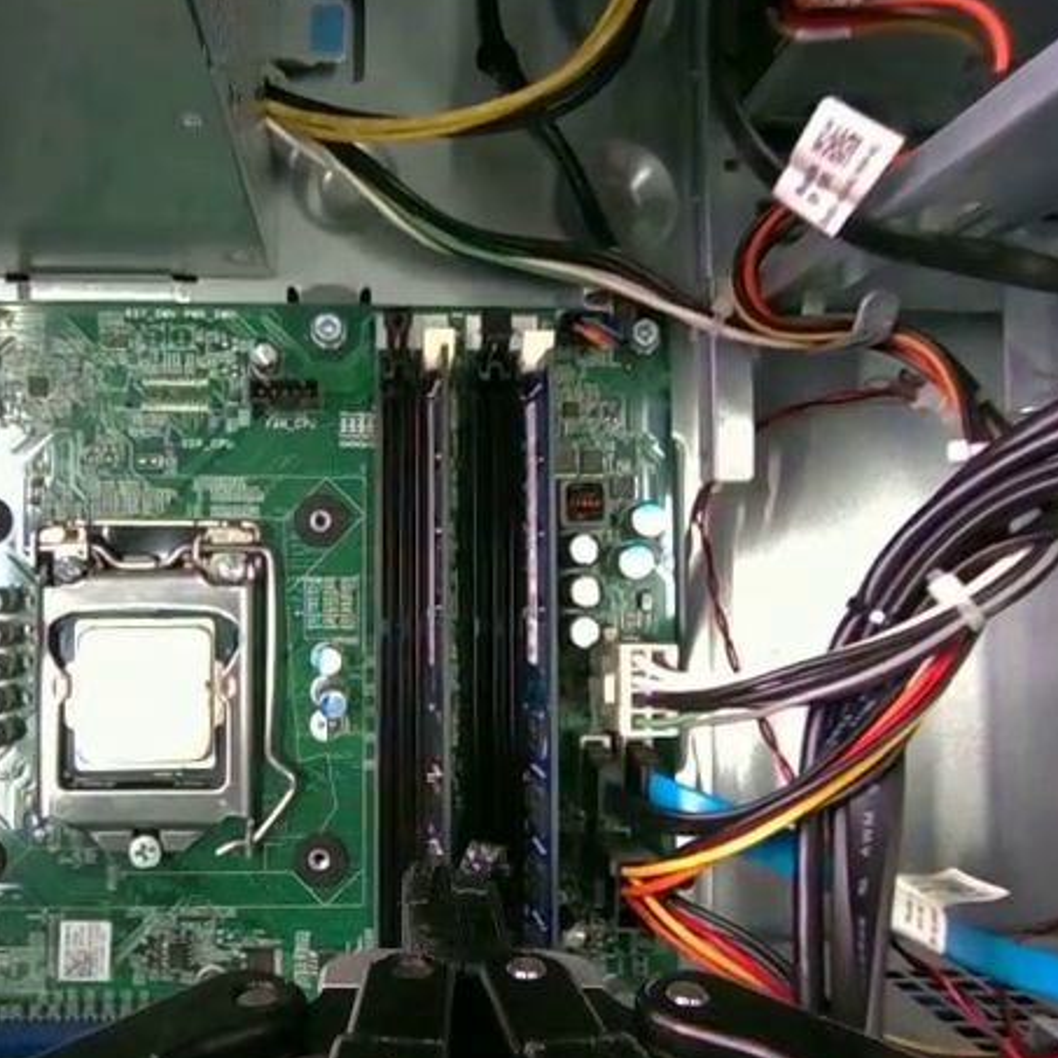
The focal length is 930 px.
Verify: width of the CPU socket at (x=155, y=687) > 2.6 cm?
yep

